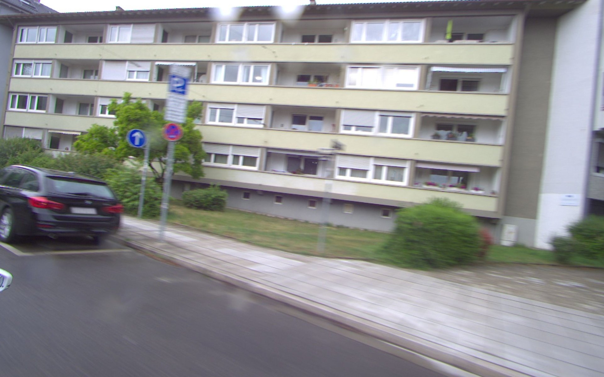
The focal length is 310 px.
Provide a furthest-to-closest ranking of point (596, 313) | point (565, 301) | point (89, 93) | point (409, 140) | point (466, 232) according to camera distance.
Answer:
point (89, 93) → point (409, 140) → point (466, 232) → point (565, 301) → point (596, 313)

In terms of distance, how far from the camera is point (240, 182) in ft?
67.9

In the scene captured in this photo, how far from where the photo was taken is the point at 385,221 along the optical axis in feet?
62.9

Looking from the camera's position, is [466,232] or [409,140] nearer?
[466,232]

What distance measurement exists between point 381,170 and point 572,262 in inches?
393

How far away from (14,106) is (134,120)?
63.7 feet

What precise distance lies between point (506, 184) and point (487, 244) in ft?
29.7

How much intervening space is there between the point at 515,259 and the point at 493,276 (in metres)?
3.84

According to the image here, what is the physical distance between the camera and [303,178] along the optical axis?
19743 mm

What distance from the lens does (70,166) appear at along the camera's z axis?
14178mm

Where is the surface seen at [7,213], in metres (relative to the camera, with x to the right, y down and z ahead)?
(-5.46, 0.29, 5.73)

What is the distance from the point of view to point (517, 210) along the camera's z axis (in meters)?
17.5

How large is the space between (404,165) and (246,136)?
10322 millimetres

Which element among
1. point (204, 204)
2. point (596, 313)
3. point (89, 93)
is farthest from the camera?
point (89, 93)

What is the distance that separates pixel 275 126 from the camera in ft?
71.4

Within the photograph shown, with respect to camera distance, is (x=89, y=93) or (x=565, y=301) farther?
(x=89, y=93)

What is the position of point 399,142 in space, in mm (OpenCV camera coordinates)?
(5688, -3107, 18422)

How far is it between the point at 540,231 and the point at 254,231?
16.1 metres

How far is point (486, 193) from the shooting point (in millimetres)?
18508

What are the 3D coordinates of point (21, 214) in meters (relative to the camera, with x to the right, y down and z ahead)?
(-4.96, 0.29, 5.46)

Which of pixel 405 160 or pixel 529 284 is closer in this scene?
pixel 529 284

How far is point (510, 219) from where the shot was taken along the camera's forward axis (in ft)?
57.5

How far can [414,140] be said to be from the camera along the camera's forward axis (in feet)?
59.8
